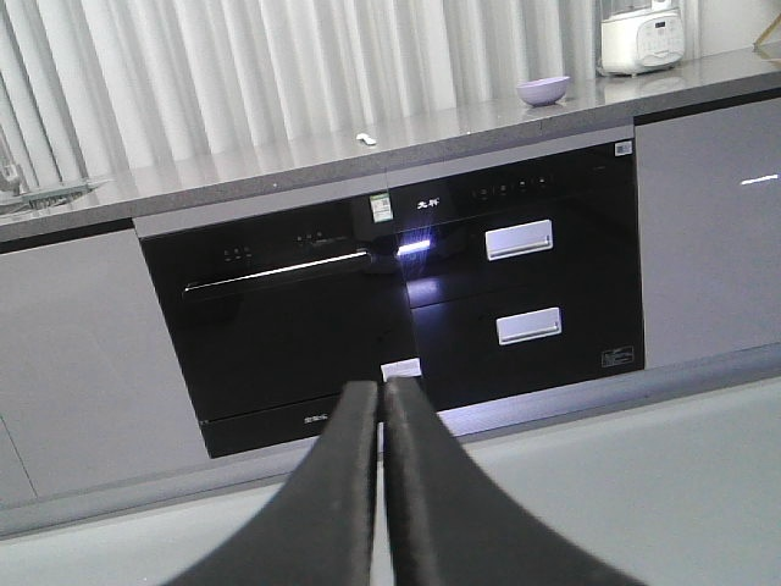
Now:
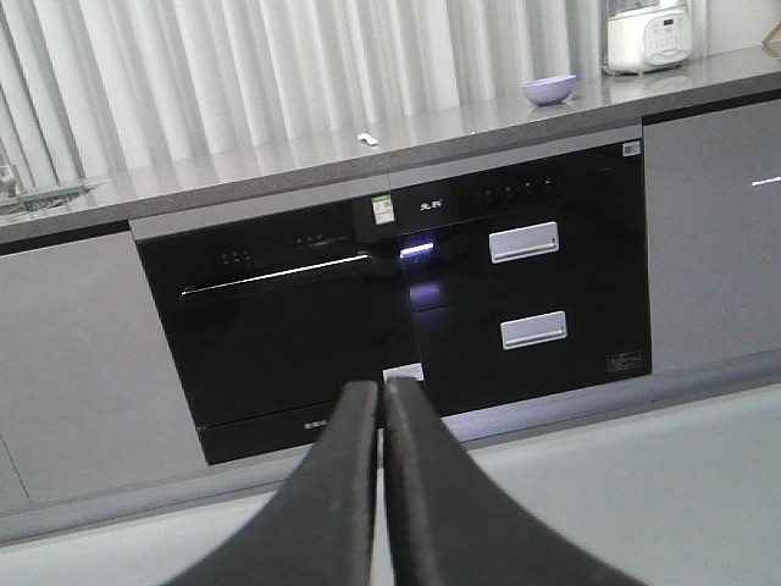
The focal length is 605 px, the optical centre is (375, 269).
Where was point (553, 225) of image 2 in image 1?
[547, 223]
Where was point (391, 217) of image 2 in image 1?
[388, 216]
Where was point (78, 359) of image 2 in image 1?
[83, 355]
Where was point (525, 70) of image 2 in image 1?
[520, 71]
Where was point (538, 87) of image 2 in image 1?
[533, 88]
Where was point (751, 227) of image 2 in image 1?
[741, 225]
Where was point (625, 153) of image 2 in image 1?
[617, 152]
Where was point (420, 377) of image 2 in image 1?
[418, 372]
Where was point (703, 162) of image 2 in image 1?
[694, 162]
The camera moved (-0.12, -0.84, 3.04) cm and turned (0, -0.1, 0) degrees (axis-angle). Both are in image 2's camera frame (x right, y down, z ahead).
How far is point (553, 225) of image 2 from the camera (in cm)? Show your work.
Match in image 1: (547, 223)
Lens distortion: small
With the camera's turn undone = (547, 223) rotated by (0, 0.1, 0) degrees = (548, 223)
Disparity in x = 548 − 553 = -5 px, too small to triangulate
Estimated depth ≈ 147.2 cm
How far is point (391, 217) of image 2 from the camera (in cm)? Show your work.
Match in image 1: (388, 216)
Lens distortion: small
With the camera's turn undone = (388, 216) rotated by (0, 0.1, 0) degrees = (389, 216)
Disparity in x = 389 − 391 = -2 px, too small to triangulate
Estimated depth ≈ 142.4 cm
